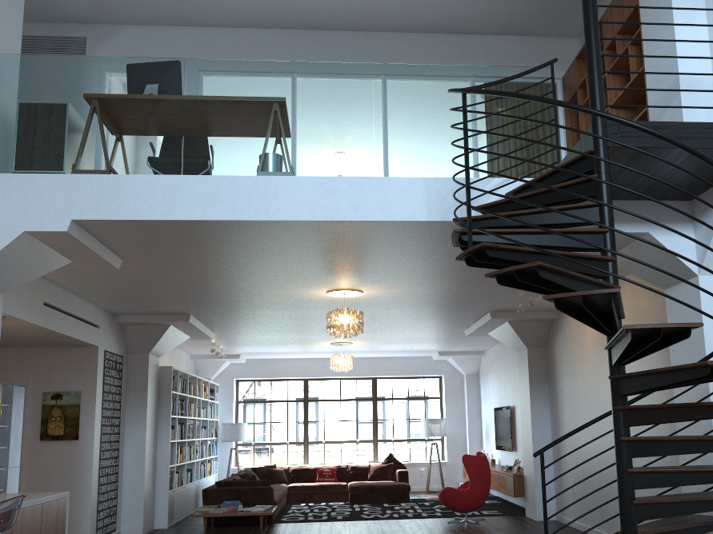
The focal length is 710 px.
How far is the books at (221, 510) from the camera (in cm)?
1014.0
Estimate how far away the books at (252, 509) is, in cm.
1016.9
